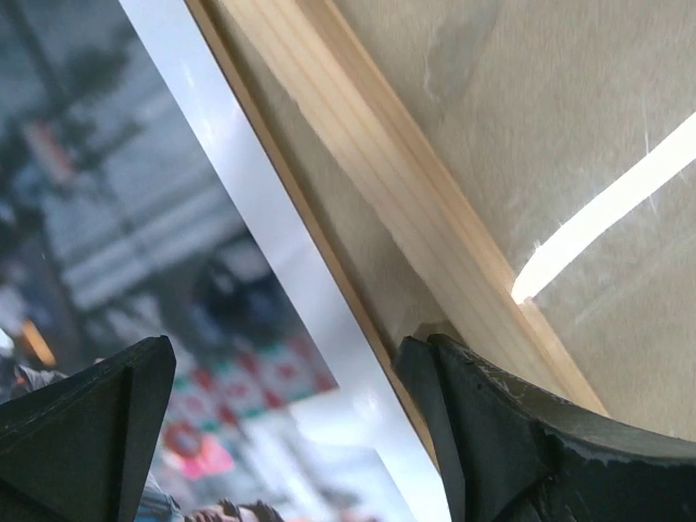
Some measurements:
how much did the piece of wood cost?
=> can't tell from a photo
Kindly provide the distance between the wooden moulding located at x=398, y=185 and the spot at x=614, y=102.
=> 5.7 centimeters
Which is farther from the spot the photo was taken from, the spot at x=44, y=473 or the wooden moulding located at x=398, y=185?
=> the wooden moulding located at x=398, y=185
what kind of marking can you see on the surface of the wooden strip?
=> it has fine grain lines running along its length.
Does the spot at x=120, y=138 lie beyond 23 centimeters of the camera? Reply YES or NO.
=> NO
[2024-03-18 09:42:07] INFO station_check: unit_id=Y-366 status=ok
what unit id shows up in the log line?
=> the unit id in the log line is Y-366.
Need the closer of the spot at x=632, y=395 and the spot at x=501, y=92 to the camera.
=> the spot at x=501, y=92
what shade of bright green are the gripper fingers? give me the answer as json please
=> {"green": false, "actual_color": "black"}
